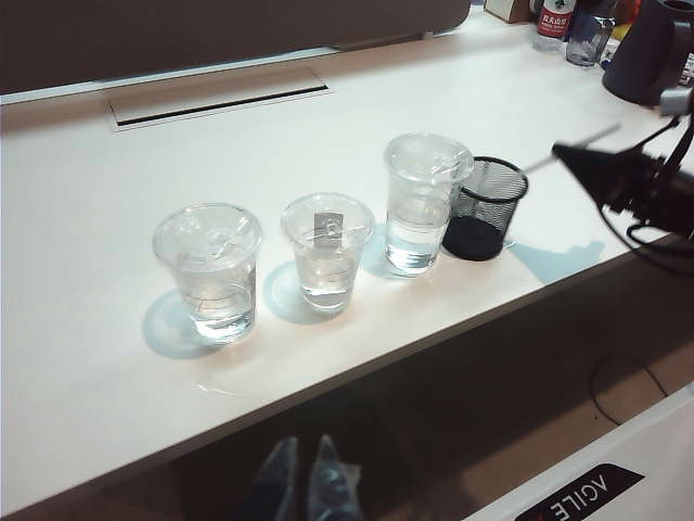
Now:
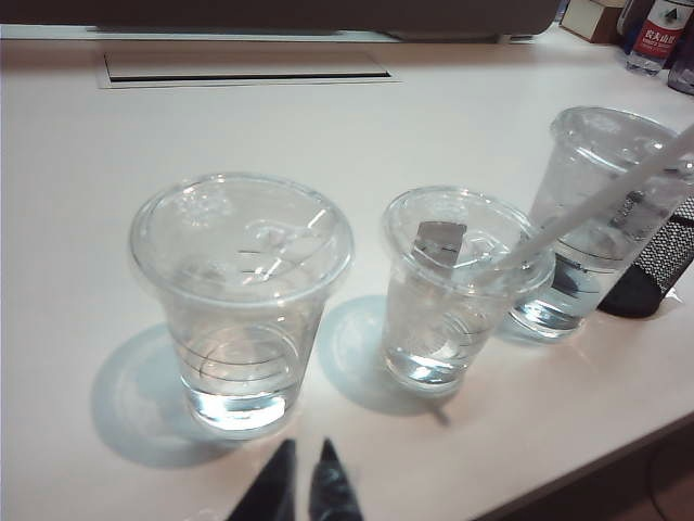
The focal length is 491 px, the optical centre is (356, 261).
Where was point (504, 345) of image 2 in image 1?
[382, 281]
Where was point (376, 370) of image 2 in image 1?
[300, 302]
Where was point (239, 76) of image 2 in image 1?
[210, 106]
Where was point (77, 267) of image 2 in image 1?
[121, 261]
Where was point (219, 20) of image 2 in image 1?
[191, 60]
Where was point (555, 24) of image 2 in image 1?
[479, 9]
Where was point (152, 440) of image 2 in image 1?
[177, 346]
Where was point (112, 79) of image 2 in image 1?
[118, 124]
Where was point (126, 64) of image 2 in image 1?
[126, 108]
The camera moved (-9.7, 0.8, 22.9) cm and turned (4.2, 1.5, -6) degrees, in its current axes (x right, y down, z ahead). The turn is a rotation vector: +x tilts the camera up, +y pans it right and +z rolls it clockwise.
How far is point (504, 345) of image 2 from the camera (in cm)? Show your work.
Same point in image 1: (382, 281)
Lens distortion: small
Without the rotation = (382, 281) rotated by (-4.2, -1.5, 6) degrees = (365, 319)
Disparity in x = 365 − 504 = -139 px
Pixels from centre = 365 − 356 = 9 px
Depth = (focal length × move right − pixels from centre × move ahead) / disparity = (491 × (-9.7) − 9 × 22.9) / (-139) = (-4762.7 − 206.1) / (-139) = -4968.8 / (-139) = 35.7 cm
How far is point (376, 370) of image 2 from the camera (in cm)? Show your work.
Same point in image 1: (300, 302)
Lens distortion: small
Without the rotation = (300, 302) rotated by (-4.2, -1.5, 6) degrees = (280, 332)
Disparity in x = 280 − 376 = -96 px
Pixels from centre = 280 − 356 = -76 px
Depth = (focal length × move right − pixels from centre × move ahead) / disparity = (491 × (-9.7) − (-76) × 22.9) / (-96) = (-4762.7 − (-1740.4)) / (-96) = -3022.3 / (-96) = 31.5 cm
